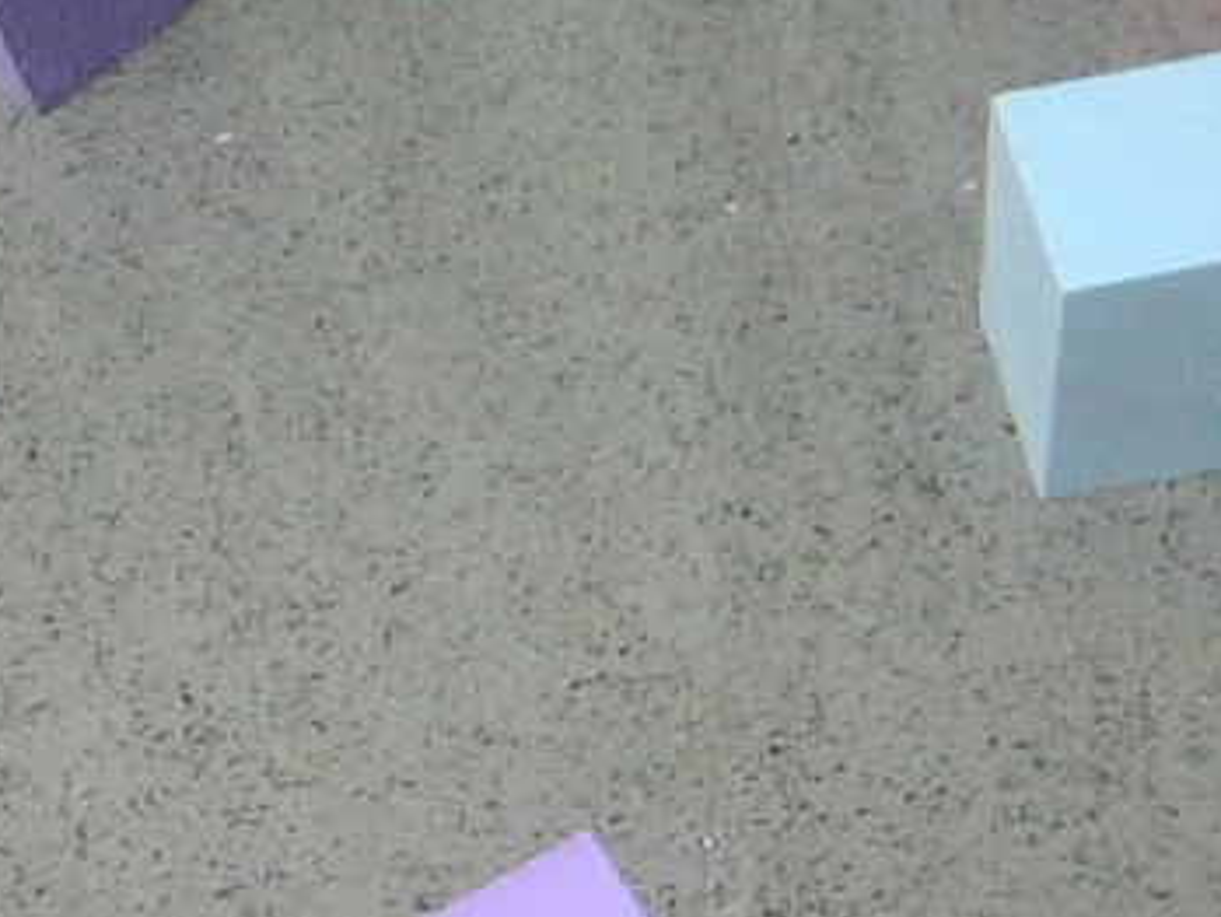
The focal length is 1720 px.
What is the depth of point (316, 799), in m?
0.362
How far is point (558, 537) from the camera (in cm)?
38.9
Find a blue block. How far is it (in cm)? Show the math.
Position in the image: (1180, 222)
Endpoints: (1147, 66), (1220, 466)
Size in pixels = sqrt((1220 - 1147)^2 + (466 - 66)^2) = 407 px
Actual size ≈ 8.3 cm
Depth = focal length * actual size / size in pixels = 1720 * 8.3 / 407 = 35.1 cm
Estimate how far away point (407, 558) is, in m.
0.393
